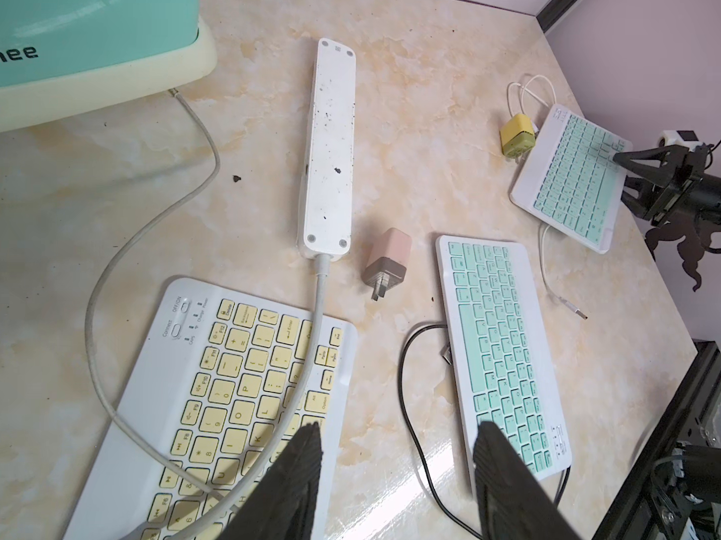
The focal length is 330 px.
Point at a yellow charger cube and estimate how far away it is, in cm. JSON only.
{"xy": [516, 133], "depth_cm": 46.8}
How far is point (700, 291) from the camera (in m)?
0.671
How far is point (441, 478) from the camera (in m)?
0.301
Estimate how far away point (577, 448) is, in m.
0.396
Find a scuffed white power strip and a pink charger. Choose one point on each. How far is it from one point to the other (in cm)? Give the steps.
Scuffed white power strip: at (325, 209), depth: about 29.1 cm
Pink charger: at (385, 271), depth: about 28.8 cm
Gap in the image plane: about 7.3 cm
Depth gap = 29.1 - 28.8 = 0.3 cm
Total distance = sqrt(gap in the image plane^2 + depth gap^2) = sqrt(7.3^2 + 0.3^2) = 7.3 cm
